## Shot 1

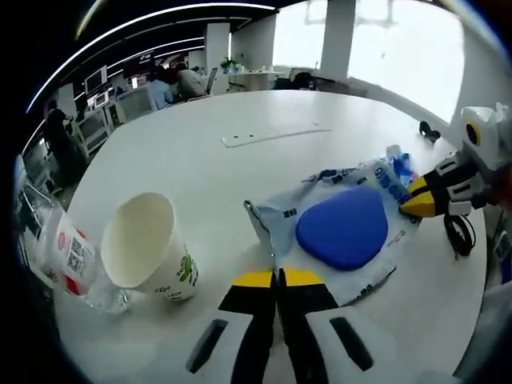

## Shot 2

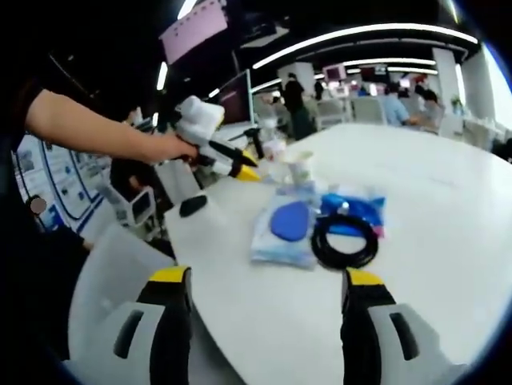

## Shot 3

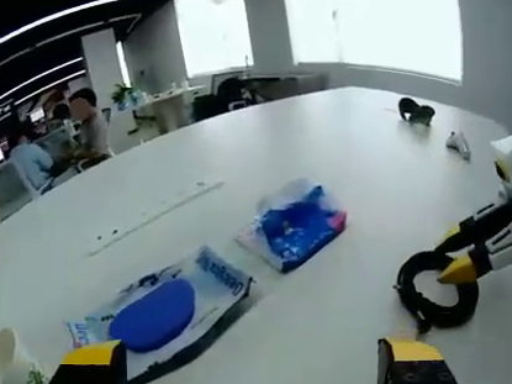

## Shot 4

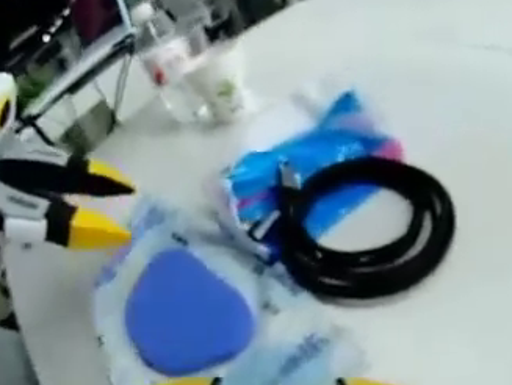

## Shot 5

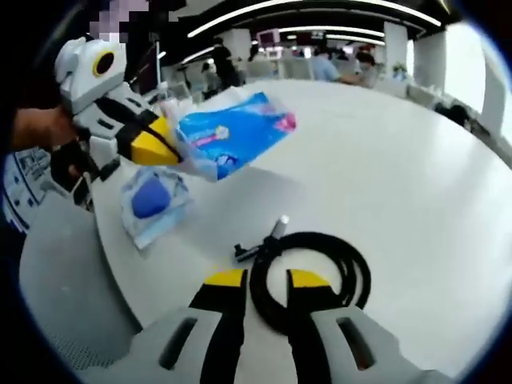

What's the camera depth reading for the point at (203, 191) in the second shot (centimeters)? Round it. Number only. 59
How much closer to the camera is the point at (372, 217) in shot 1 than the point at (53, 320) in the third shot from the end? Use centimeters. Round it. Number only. 9
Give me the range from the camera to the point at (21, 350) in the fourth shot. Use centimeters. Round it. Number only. 26
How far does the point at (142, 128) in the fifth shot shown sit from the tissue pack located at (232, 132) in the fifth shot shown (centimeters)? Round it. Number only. 9
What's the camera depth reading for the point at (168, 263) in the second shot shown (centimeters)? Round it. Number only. 29
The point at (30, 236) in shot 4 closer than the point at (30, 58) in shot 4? yes
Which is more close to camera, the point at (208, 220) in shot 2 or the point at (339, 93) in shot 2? point at (208, 220) in shot 2
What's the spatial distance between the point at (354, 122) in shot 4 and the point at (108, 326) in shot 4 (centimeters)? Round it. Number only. 24
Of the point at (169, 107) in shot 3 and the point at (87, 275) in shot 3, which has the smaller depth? point at (87, 275) in shot 3
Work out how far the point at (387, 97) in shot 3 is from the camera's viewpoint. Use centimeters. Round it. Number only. 133
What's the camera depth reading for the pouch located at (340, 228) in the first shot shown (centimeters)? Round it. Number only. 15
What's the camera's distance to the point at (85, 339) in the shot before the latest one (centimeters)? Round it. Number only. 23
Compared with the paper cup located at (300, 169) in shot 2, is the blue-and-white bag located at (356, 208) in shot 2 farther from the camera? no
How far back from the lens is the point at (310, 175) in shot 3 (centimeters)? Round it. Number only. 51
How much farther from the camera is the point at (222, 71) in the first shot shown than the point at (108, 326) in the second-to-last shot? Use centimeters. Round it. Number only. 220
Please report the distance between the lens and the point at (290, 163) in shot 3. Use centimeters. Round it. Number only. 57
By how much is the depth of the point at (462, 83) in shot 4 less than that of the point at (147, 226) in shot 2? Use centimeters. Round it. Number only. 117
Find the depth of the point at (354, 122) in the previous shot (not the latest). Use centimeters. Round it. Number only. 24
